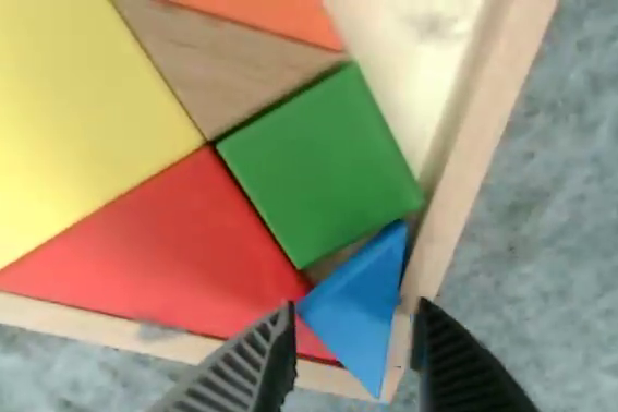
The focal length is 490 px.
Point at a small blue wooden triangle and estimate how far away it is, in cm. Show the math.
Pixel: (356, 305)
Endpoints: (307, 294), (395, 310)
Size in pixels = √((395 - 307)² + (310 - 294)²) = 89 px
Physical size ≈ 2.3 cm
Depth = focal length × physical size / size in pixels = 490 × 2.3 / 89 = 12.7 cm
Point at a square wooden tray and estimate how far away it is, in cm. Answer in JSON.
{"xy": [468, 143], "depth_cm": 11.2}
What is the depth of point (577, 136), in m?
0.113
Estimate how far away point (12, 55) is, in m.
0.097
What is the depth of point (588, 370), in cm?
14.4
